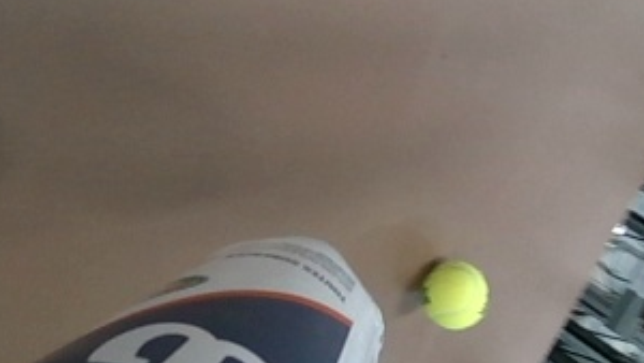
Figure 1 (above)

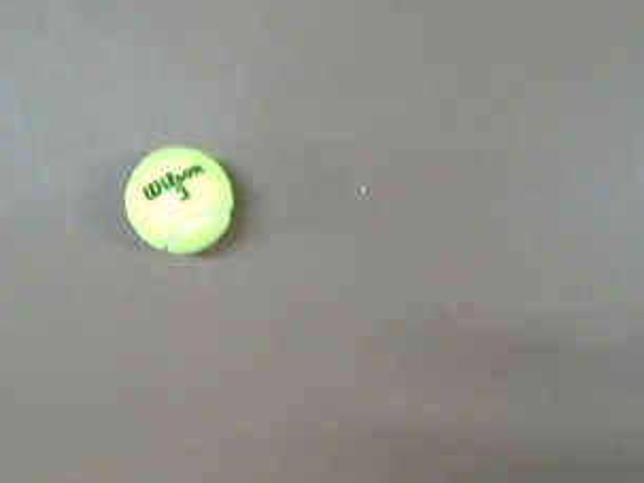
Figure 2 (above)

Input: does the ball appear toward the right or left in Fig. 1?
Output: right
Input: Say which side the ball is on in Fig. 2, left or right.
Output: left
